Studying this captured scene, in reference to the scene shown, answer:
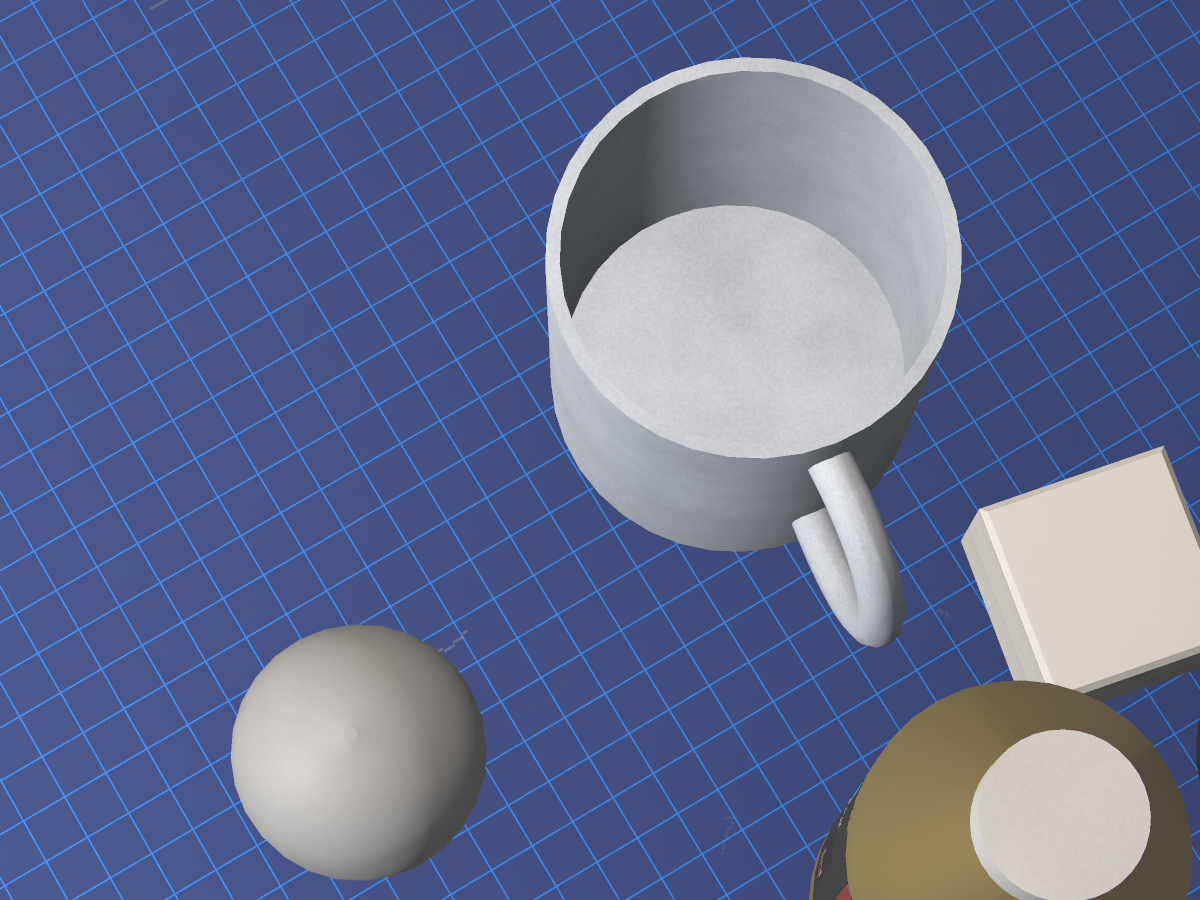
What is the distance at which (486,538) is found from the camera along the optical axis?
0.773 meters

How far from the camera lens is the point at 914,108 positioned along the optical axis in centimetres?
79.7

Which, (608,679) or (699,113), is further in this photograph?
(608,679)

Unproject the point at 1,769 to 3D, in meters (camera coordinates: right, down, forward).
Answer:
(-0.138, 0.074, 0.761)

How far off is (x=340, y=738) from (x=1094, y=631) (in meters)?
0.168

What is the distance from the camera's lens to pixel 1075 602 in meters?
0.730

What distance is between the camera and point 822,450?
2.225ft

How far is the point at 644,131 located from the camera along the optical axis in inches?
28.00

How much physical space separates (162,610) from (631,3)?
0.610 ft

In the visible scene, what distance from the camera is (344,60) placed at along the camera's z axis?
2.622 ft

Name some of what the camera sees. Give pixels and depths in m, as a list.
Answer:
- bottle (1011, 807): 0.573 m
- ball (359, 752): 0.705 m

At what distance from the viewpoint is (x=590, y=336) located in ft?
2.559

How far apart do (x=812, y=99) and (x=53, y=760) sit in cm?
23.3

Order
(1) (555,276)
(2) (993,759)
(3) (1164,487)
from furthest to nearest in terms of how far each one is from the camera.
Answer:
(3) (1164,487) → (1) (555,276) → (2) (993,759)

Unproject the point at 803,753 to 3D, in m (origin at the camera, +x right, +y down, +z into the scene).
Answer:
(0.047, 0.070, 0.762)

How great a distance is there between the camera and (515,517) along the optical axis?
0.774 metres

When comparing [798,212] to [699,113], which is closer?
[699,113]

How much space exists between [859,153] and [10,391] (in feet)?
0.695
